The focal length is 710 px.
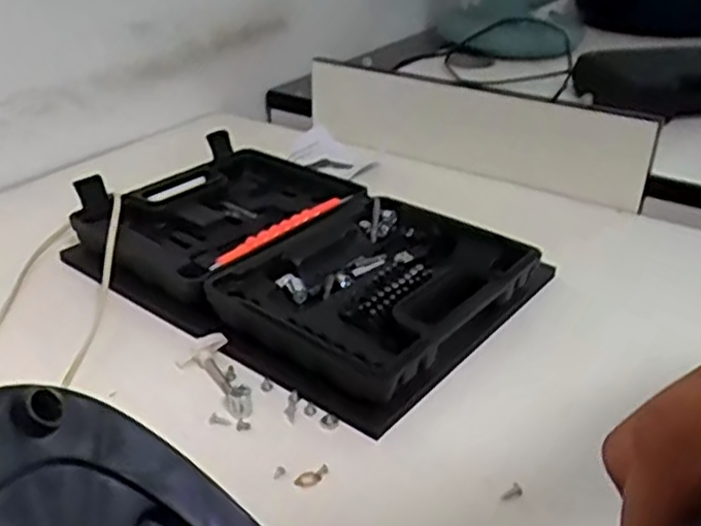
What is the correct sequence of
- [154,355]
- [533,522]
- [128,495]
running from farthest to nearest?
[154,355] > [533,522] > [128,495]

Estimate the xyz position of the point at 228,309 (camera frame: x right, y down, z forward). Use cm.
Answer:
(-8.6, 3.3, 49.9)

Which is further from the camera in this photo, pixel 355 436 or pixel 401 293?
pixel 401 293

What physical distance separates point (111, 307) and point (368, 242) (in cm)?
21.1

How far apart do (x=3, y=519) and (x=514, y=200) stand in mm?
714

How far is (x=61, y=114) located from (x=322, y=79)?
303 millimetres

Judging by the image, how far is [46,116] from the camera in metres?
0.756

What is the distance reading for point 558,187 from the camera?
741 mm

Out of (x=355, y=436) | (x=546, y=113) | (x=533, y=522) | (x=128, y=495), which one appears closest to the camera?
(x=128, y=495)

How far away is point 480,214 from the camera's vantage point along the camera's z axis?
878 mm

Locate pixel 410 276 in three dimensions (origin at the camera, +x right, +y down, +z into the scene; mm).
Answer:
(44, 10, 521)

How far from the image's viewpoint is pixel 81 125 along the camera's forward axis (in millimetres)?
800

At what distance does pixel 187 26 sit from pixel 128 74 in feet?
0.333

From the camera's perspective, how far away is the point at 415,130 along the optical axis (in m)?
0.837

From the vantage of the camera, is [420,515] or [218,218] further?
[218,218]

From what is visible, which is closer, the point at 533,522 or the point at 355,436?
the point at 533,522

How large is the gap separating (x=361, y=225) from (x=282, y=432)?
0.756 ft

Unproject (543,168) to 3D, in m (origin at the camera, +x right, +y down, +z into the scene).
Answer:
(0.200, -0.098, 0.737)

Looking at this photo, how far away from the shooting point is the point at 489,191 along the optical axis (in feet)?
2.701

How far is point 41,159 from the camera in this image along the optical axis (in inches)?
30.18

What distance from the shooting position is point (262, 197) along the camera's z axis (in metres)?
0.682

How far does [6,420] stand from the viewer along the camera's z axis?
0.593 ft

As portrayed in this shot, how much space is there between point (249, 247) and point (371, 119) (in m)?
0.360
